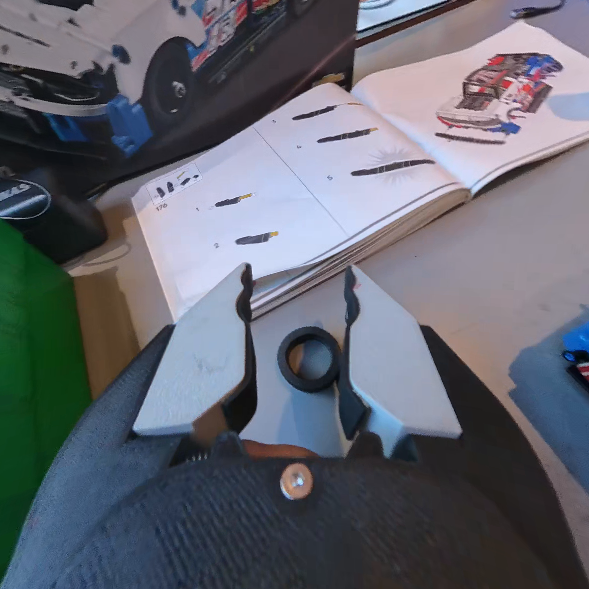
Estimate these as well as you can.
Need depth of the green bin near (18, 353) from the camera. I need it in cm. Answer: 15.3 cm.
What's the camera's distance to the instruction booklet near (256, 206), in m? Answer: 0.236 m.
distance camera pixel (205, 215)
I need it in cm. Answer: 24.6 cm.
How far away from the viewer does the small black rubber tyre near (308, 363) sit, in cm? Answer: 19.1 cm.
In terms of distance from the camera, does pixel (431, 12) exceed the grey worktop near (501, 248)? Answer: Yes.
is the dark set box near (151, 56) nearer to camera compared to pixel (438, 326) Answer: No.
